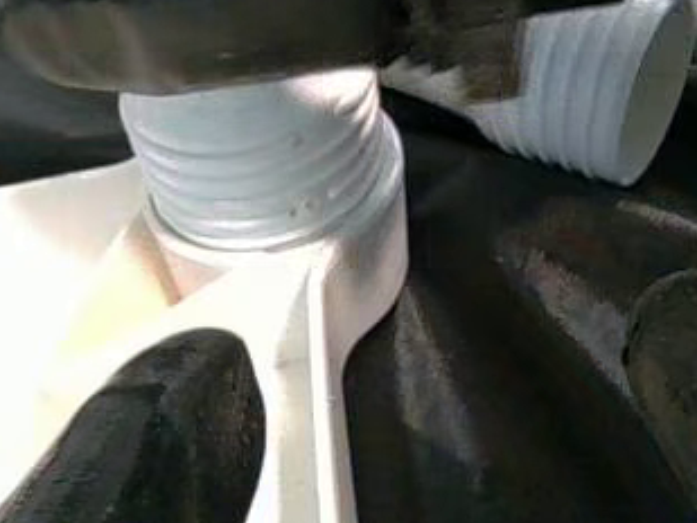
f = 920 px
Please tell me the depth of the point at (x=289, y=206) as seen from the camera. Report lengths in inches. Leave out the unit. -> 7.4
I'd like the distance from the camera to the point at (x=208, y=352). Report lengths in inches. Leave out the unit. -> 3.7
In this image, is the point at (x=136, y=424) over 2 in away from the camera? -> Yes.
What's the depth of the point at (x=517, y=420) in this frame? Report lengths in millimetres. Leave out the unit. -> 197
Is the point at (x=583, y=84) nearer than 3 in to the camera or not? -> No.
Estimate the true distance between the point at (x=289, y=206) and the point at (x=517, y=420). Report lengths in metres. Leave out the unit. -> 0.067
